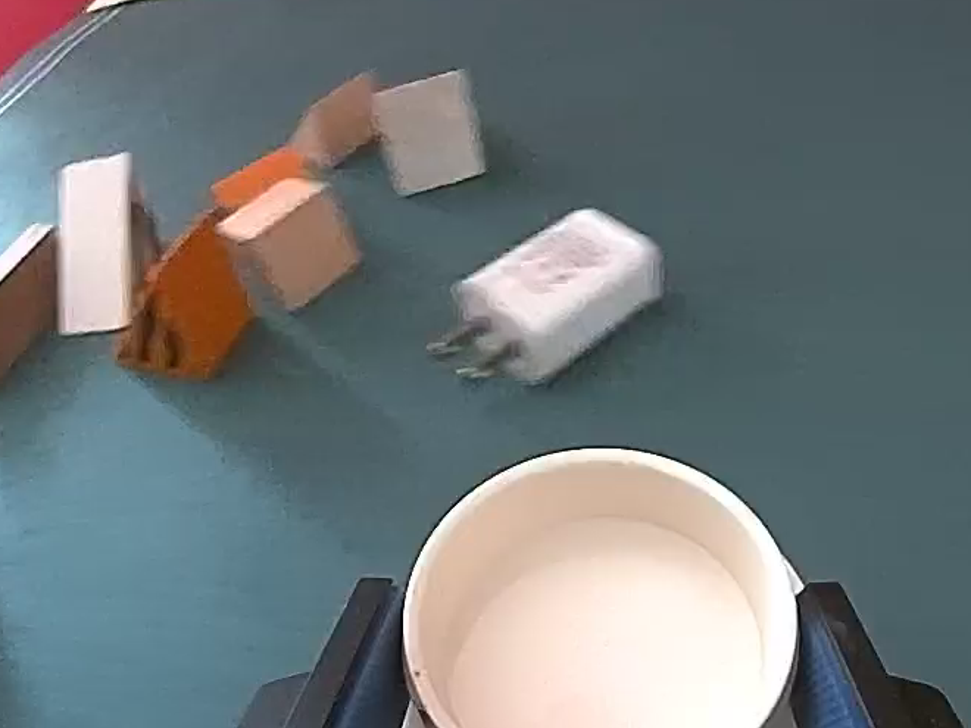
Operator: The charger remains still. In the picture, must the white round lid-like cup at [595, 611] travel down or up to get to it? Answer in JSON.
Robot: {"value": "up"}
Operator: If the white round lid-like cup stays put, does the charger need a nudge closer to the camera or farther from the camera to meet it? Answer in JSON.
Robot: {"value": "closer"}
Operator: Fingers open to 50 mm. Is the charger too wide for them? Answer in JSON.
Robot: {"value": false}
